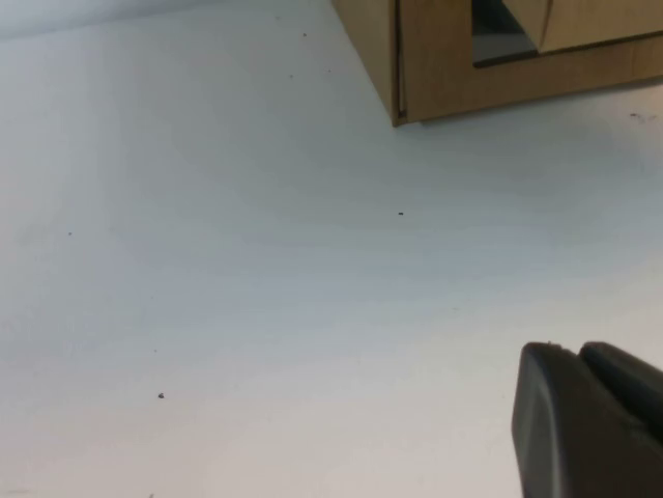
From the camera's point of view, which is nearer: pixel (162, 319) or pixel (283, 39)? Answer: pixel (162, 319)
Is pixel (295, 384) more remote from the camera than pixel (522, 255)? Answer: No.
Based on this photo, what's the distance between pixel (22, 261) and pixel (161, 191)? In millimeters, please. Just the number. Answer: 97
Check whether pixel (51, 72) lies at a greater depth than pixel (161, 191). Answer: Yes.
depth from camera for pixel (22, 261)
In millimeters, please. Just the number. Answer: 389
